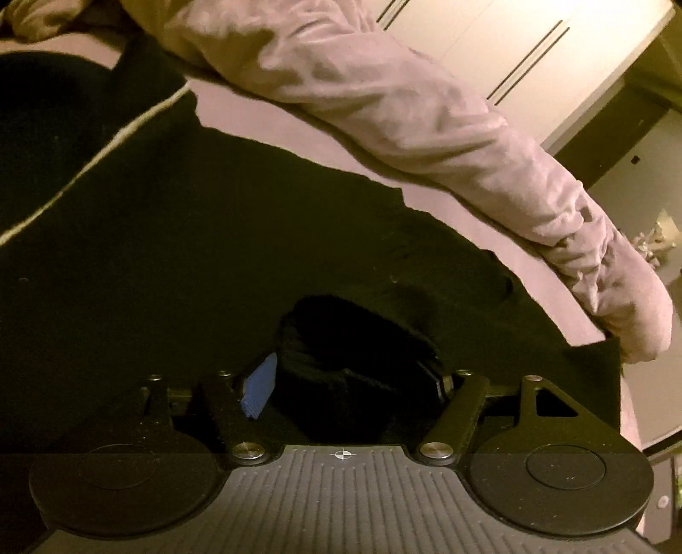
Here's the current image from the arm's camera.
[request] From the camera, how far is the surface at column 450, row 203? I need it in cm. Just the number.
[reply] 39.4
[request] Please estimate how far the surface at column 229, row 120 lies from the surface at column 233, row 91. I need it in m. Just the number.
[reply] 0.071
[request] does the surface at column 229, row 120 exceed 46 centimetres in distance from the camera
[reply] no
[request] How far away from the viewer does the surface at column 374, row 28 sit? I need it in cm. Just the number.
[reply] 56.6
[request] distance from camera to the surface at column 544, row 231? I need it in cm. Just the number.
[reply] 44.1
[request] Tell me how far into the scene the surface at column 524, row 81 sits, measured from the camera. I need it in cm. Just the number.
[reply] 144.5
